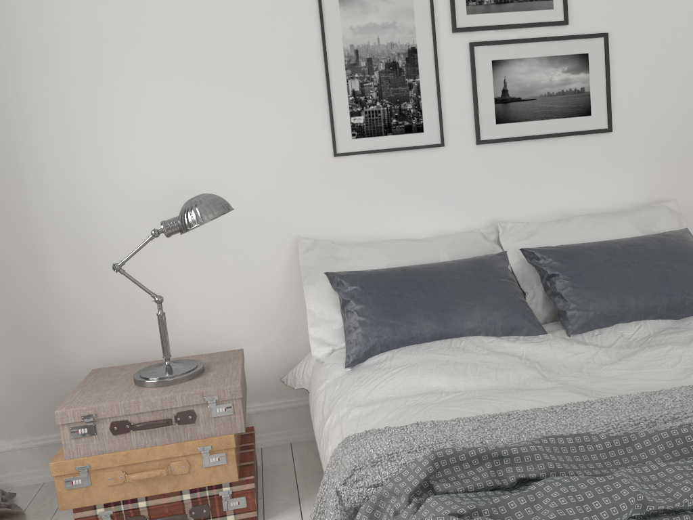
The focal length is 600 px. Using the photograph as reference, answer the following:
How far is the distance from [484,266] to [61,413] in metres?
1.71

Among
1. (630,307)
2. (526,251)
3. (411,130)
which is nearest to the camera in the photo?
(630,307)

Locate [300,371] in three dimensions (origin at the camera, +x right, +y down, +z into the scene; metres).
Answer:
(-0.21, 0.50, 2.67)

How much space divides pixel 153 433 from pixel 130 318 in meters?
0.79

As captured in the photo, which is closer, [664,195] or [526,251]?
[526,251]

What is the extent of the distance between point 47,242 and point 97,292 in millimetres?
310

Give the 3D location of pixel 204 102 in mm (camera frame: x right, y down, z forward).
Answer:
(-647, -718, 2740)

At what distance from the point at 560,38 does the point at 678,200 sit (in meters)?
1.06

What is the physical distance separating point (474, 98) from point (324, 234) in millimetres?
982

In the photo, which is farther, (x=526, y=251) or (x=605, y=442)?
(x=526, y=251)

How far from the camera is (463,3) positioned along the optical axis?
2862 millimetres

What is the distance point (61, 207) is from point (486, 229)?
197 cm

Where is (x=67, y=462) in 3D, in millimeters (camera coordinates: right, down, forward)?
(-986, 716, 2120)

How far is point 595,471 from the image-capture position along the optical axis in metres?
1.32

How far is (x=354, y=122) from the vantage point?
2.85 meters

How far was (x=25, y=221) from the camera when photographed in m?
2.68

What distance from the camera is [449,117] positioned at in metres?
2.92

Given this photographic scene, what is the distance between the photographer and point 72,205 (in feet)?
8.87

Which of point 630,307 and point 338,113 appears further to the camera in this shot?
point 338,113

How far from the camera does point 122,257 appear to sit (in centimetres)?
276

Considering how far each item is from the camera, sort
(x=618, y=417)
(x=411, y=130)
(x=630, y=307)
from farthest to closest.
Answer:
(x=411, y=130)
(x=630, y=307)
(x=618, y=417)

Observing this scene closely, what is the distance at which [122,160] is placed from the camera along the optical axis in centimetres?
272

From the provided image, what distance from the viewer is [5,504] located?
2.56 m
